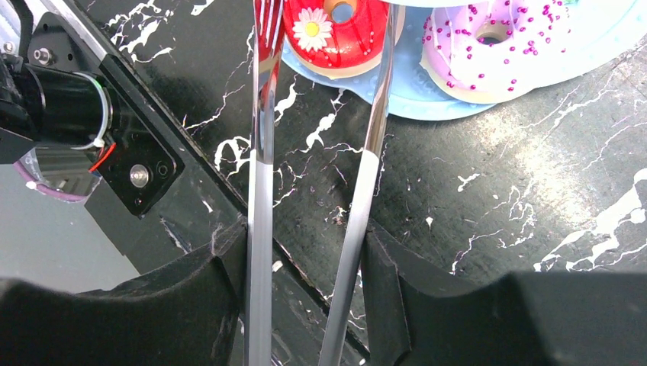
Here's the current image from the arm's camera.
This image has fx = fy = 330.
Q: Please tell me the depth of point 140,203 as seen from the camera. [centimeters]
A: 29.1 centimeters
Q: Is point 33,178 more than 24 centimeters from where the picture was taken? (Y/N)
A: Y
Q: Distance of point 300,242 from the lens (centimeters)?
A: 25.0 centimeters
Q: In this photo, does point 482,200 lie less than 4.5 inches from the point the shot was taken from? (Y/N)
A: N
